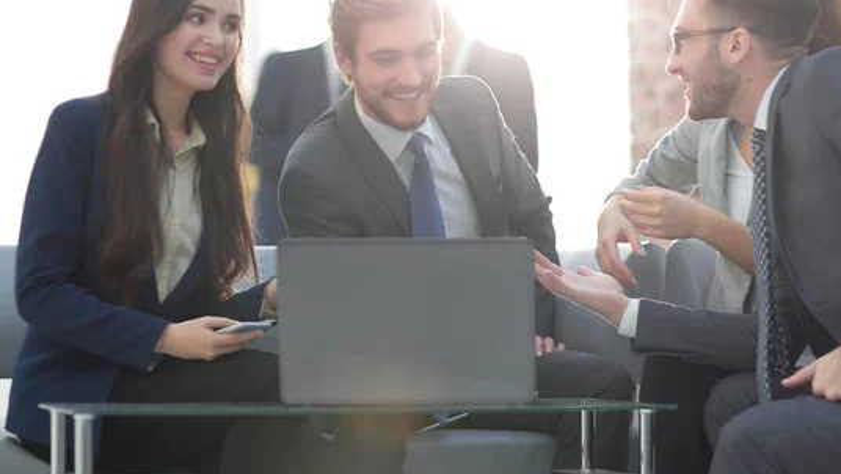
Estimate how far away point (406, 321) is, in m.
2.029
